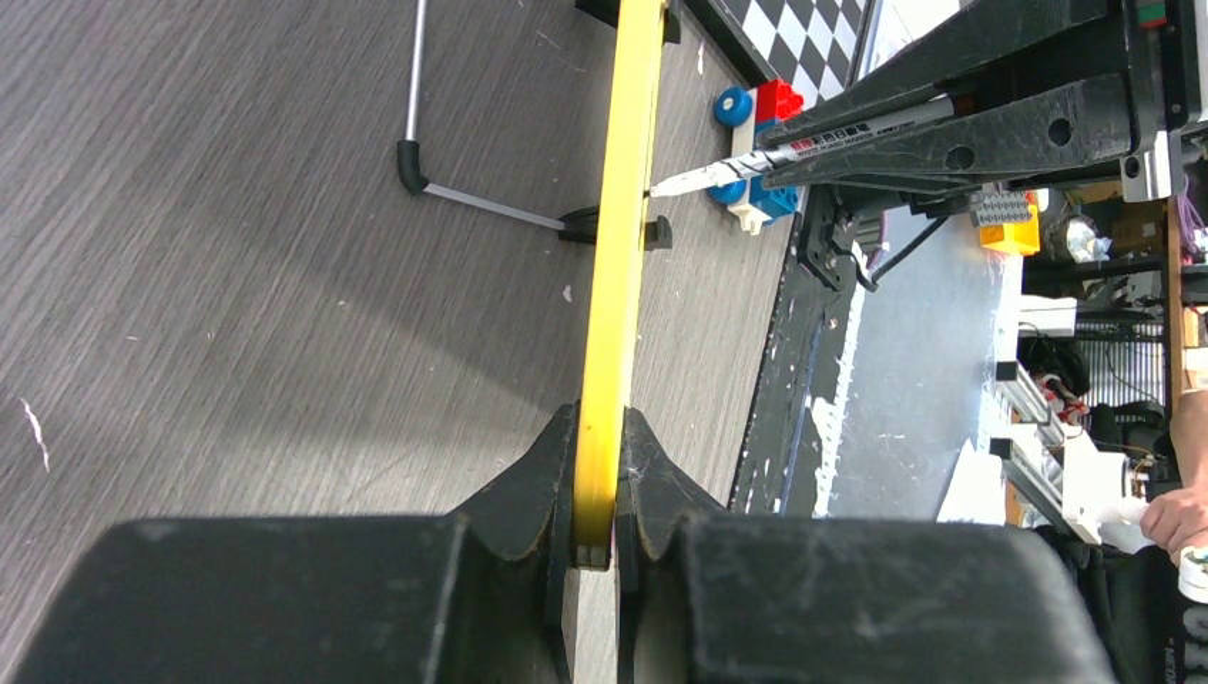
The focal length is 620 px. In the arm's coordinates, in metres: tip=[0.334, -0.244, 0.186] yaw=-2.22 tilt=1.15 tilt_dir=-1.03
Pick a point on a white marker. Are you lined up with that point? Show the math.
White marker: pixel (757, 163)
Going straight down, the gripper lands at: (360, 425)
Offset right in the image ≈ 0.109 m
Offset up in the image ≈ 0.106 m
Image right, in the arm's axes = (cos(yaw), sin(yaw)) = (cos(-2.22), sin(-2.22)) = (-0.605, -0.797)
Image up, in the arm's axes = (-sin(yaw), cos(yaw)) = (0.797, -0.605)
Move = offset right · image right + offset up · image up = 0.109 · (-0.605, -0.797) + 0.106 · (0.797, -0.605) = (0.019, -0.151) m
Target = tip + move = (0.334, -0.244) + (0.019, -0.151) = (0.353, -0.395) m
Distance to move = √(0.019² + (-0.151)²) = 0.152 m
Lined up (within 0.02 m)? 0.152 ≥ 0.02, so no
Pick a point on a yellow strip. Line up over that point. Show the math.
Yellow strip: pixel (640, 27)
Going straight down, the gripper lands at: (360, 425)
Offset right in the image ≈ -0.025 m (measured parallel to the ground, though from here the point appears right of the landing spot)
Offset up in the image ≈ 0.068 m
Image right, in the arm's axes = (cos(yaw), sin(yaw)) = (cos(-2.22), sin(-2.22)) = (-0.605, -0.797)
Image up, in the arm's axes = (-sin(yaw), cos(yaw)) = (0.797, -0.605)
Move = offset right · image right + offset up · image up = -0.025 · (-0.605, -0.797) + 0.068 · (0.797, -0.605) = (0.069, -0.021) m
Target = tip + move = (0.334, -0.244) + (0.069, -0.021) = (0.403, -0.265) m
Distance to move = √(0.069² + (-0.021)²) = 0.072 m
Already lined up (within 0.02 m)? 0.072 ≥ 0.02, so no
